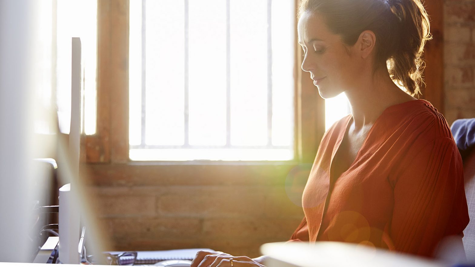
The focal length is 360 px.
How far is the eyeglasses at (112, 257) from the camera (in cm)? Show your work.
Opposite edges: (82, 257), (136, 258)
Real size ~ 20.0 cm
Size in the image = sqrt((136 - 82)**2 + (258 - 257)**2) = 54 px
Depth = focal length * real size / size in the image = 360 * 20.0 / 54 = 133.3 cm
